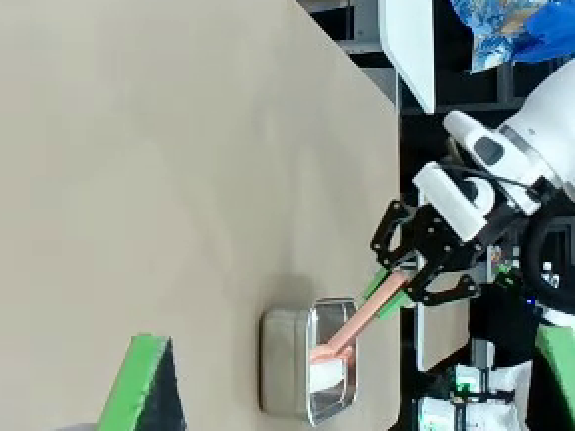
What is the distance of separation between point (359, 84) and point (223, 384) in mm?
603

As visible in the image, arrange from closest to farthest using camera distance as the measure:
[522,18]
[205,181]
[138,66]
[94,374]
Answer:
[94,374]
[138,66]
[205,181]
[522,18]

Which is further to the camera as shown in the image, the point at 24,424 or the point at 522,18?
the point at 522,18

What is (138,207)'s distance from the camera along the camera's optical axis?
50.9cm

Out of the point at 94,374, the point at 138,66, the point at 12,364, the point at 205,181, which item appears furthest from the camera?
the point at 205,181

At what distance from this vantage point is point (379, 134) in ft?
3.933

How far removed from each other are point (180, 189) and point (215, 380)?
0.171 meters

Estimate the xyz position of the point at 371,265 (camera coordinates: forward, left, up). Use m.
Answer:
(1.134, -0.131, -0.079)

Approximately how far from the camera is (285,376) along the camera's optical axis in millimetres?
684

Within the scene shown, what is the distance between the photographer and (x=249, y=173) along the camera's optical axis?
696 mm

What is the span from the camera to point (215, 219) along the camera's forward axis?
0.628 meters

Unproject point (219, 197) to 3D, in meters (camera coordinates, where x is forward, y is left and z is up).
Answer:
(0.634, 0.060, 0.015)

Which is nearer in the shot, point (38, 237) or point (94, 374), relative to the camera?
point (38, 237)

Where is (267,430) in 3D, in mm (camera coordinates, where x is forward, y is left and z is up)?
(722, 23, -220)

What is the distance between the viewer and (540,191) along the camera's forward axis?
67.1 centimetres

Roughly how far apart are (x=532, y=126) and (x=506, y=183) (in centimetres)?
6.9

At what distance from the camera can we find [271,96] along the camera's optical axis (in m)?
0.750

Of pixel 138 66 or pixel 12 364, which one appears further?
pixel 138 66

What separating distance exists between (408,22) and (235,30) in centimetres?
97.8

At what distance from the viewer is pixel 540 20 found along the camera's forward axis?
1810 mm

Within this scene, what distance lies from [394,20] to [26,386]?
1.221m

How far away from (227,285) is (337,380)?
226 mm

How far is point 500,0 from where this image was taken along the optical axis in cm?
183.2
